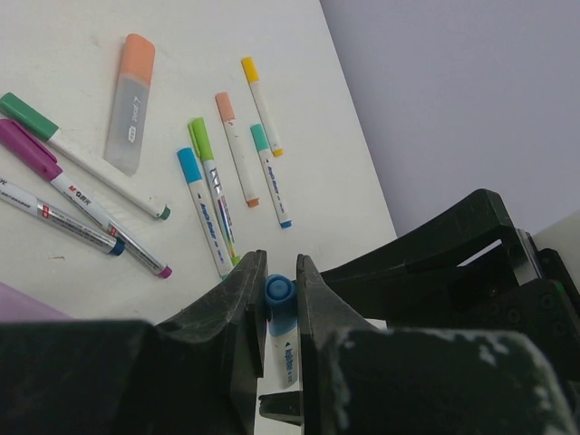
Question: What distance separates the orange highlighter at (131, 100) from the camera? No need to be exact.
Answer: 27 cm

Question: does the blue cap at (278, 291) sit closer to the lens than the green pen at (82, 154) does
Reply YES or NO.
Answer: YES

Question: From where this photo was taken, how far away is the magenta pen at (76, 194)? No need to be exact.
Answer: 22 cm

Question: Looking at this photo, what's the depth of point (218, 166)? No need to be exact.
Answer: 35 cm

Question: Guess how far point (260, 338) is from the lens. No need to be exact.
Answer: 11 cm

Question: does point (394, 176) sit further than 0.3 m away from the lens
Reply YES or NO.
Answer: YES

